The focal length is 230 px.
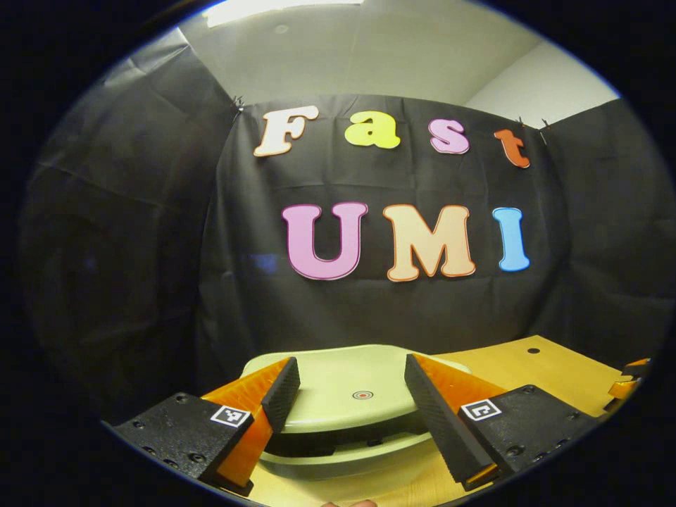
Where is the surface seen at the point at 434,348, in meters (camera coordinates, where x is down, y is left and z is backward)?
(0.386, -0.343, -0.677)

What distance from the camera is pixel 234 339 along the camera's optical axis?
69.6 cm

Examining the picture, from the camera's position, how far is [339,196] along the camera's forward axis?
2.360 feet

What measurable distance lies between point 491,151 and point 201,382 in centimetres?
159.6

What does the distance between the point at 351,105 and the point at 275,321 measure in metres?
1.05

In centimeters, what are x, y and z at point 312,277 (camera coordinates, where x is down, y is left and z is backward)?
(8.8, 8.3, -70.4)

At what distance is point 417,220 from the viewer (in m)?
0.70

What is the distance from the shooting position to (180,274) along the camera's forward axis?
59.2cm

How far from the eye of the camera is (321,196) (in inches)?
28.49

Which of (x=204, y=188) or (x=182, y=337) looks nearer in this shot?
(x=182, y=337)

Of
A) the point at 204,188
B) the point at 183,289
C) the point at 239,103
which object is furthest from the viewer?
the point at 239,103

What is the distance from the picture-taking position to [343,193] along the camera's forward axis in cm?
71.9

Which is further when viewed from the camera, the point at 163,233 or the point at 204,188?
the point at 204,188

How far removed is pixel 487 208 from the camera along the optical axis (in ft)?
2.29

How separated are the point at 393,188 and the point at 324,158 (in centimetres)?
27.7

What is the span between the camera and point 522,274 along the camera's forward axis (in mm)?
641

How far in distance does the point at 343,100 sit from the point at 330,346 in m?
1.17
